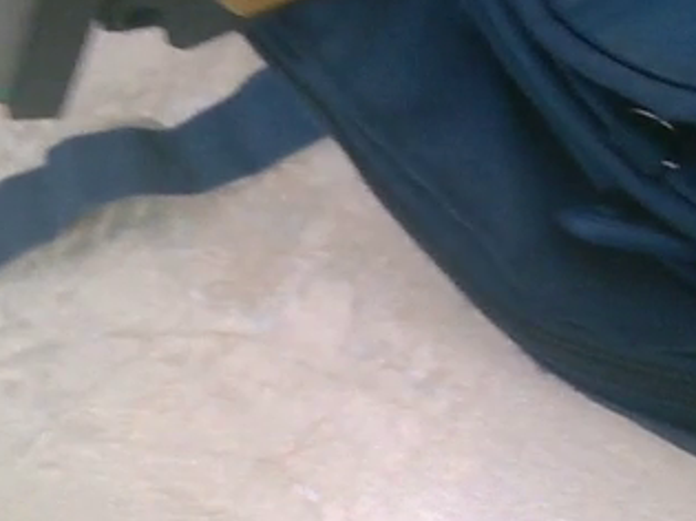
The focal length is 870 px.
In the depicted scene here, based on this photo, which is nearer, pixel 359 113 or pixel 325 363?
pixel 359 113

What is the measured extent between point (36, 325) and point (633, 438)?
17.5cm

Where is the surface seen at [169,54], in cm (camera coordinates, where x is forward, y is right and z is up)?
(25.4, -5.0, 5.8)

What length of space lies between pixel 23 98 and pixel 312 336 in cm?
11.8

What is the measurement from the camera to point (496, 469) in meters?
0.188

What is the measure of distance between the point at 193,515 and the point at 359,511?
0.160 feet

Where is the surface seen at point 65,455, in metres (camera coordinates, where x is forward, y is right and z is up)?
(0.249, -0.079, -0.055)

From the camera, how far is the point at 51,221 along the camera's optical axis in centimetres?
25.8

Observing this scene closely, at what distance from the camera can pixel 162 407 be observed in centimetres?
23.5

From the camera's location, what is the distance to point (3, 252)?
27.1 cm

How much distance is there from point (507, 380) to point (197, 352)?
8.6 centimetres

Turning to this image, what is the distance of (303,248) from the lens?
8.72 inches

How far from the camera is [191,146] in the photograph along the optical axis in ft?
0.798

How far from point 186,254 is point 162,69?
5.6 centimetres

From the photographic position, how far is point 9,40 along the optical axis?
0.332 feet

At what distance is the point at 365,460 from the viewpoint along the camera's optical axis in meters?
0.204

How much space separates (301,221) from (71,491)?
101 mm

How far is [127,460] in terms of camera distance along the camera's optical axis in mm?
238

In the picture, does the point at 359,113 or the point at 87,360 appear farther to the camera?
the point at 87,360

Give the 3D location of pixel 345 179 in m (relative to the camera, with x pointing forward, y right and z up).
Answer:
(0.219, 0.000, 0.020)
